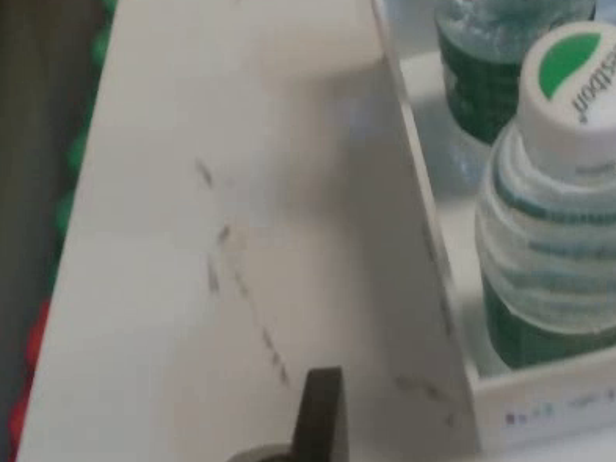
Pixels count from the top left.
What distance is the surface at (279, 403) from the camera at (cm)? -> It's about 39.4 cm away.
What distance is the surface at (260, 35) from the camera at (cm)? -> It's about 48.6 cm away.
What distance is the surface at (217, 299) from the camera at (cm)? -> It's about 42.2 cm away.
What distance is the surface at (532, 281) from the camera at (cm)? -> It's about 27.4 cm away.
